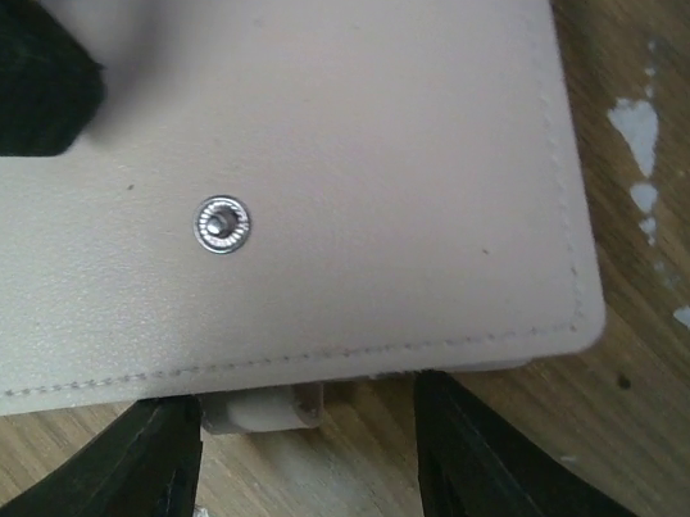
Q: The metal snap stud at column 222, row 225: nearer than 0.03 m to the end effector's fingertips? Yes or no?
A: No.
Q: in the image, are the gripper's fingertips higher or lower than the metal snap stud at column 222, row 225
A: Lower.
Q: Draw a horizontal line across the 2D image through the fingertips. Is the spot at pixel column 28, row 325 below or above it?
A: Above.
